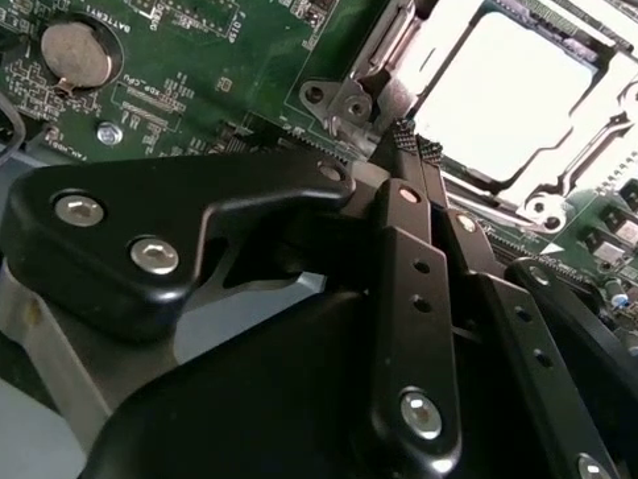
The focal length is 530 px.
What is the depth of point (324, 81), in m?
0.158
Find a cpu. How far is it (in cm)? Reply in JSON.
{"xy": [504, 91], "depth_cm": 15.0}
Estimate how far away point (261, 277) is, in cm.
10.6
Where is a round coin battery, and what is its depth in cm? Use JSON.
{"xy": [75, 53], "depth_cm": 15.0}
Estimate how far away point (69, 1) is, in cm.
14.8
